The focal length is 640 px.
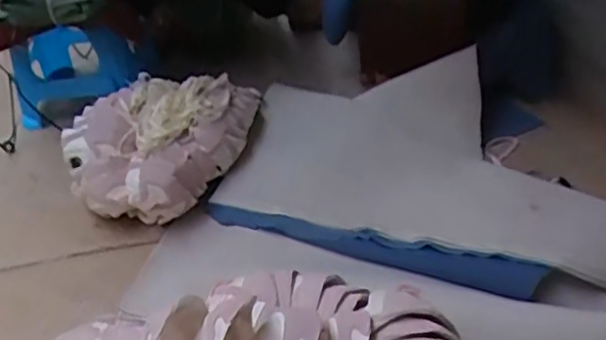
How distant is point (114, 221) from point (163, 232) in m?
0.10

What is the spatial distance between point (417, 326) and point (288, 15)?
1590mm

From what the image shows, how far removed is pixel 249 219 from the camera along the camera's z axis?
3.968 feet

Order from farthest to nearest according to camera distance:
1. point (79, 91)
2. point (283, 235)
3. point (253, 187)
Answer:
1. point (79, 91)
2. point (253, 187)
3. point (283, 235)

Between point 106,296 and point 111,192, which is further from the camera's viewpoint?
point 111,192

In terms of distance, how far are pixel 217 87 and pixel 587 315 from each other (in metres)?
0.83

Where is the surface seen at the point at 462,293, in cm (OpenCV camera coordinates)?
(25.3, 19.6, 101.7)

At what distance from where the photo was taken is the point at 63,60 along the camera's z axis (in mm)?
1926

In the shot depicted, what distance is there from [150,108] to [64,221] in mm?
281

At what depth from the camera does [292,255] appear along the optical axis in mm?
1174

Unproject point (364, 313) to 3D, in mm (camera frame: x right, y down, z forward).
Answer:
(67, 157, 698)

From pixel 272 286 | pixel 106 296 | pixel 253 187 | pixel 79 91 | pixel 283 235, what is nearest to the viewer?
pixel 272 286

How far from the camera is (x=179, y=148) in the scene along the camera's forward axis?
123.0 centimetres

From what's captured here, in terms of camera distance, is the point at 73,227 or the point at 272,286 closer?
the point at 272,286

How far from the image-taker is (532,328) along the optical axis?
0.94 metres

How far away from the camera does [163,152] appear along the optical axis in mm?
1226

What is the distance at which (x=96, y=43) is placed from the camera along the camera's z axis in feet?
4.96

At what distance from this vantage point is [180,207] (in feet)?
4.00

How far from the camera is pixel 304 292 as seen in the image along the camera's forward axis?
842 millimetres

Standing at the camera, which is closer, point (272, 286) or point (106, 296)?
point (272, 286)

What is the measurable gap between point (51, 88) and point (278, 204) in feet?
2.06

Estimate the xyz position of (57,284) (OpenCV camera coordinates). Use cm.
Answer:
(-42.7, 19.9, 111.5)

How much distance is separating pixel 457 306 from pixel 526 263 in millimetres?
130
